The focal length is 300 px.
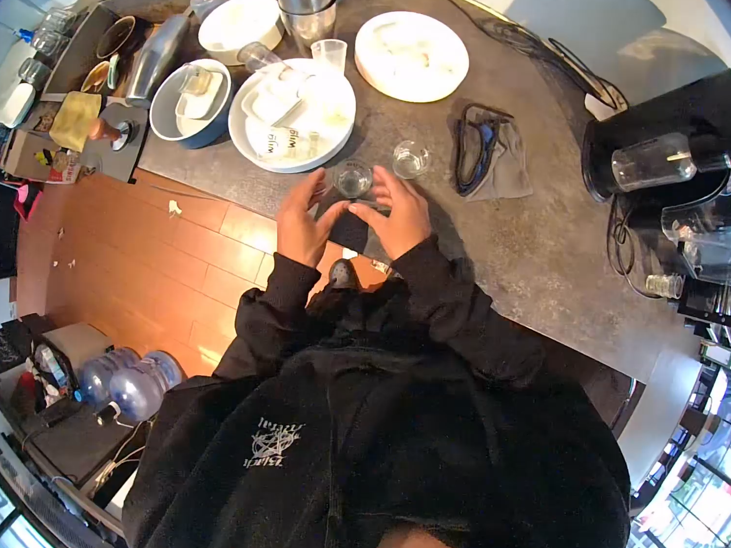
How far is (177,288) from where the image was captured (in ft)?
3.898

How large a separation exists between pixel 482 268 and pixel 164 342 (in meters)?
1.488

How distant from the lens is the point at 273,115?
0.389 m

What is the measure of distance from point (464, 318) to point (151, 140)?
57.8 centimetres

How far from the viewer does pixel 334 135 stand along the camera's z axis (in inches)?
15.65

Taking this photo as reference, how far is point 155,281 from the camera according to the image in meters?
1.158

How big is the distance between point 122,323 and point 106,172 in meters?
1.205

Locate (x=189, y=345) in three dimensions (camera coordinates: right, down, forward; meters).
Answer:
(-0.864, 0.345, 1.259)

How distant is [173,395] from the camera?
26.4cm

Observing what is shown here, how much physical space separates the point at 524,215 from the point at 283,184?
397 millimetres

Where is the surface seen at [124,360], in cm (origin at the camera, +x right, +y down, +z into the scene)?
(-122.2, 42.7, 110.2)

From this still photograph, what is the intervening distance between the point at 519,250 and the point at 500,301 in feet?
0.309

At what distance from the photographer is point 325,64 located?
35.0 cm

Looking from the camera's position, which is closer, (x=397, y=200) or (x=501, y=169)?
(x=397, y=200)

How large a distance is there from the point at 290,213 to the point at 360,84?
26.3cm

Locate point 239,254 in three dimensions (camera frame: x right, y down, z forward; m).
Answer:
(-0.585, -0.095, 1.301)

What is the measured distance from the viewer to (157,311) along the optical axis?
1.183 meters

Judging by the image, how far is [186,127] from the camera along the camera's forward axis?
0.389 m

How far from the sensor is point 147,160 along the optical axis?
405 mm
